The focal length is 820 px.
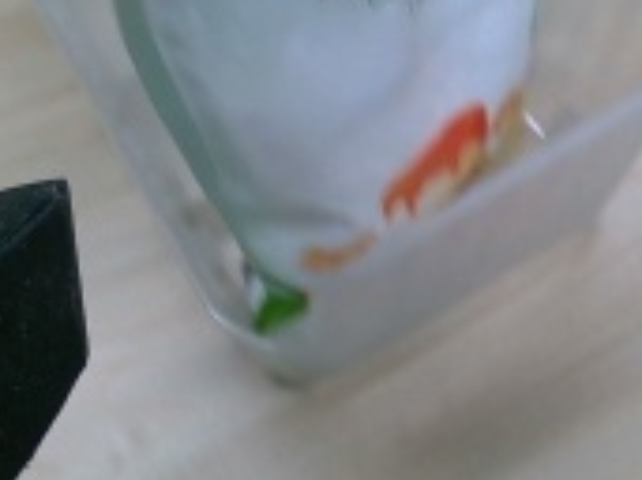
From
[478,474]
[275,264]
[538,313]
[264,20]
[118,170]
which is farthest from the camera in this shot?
[118,170]

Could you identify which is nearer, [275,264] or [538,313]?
[275,264]

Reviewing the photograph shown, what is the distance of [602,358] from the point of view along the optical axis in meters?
0.245

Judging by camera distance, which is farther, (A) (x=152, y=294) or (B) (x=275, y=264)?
(A) (x=152, y=294)

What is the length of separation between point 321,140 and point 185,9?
43 mm

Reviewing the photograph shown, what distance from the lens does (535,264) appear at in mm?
262

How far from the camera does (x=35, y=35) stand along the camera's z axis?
327mm

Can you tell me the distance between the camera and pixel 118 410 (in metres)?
0.252

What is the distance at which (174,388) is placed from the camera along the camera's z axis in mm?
253

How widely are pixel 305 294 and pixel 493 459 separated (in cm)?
8.0

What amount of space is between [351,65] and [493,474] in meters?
0.127

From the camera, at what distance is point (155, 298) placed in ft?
0.882

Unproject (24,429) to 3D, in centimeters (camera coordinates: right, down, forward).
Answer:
(-3.0, 1.9, 8.7)

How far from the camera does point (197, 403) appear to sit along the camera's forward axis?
0.251 meters

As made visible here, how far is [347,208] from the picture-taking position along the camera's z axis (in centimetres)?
19.7

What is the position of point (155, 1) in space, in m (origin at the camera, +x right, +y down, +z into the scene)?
(-0.030, -0.044, 0.153)

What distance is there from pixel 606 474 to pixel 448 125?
0.364 ft

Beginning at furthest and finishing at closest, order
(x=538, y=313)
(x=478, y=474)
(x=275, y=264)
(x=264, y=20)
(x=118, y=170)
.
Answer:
(x=118, y=170) > (x=538, y=313) > (x=478, y=474) > (x=275, y=264) > (x=264, y=20)

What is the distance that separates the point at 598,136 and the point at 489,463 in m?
0.099

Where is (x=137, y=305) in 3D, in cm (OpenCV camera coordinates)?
(-5.8, 2.1, 26.8)

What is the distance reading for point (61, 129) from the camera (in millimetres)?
304
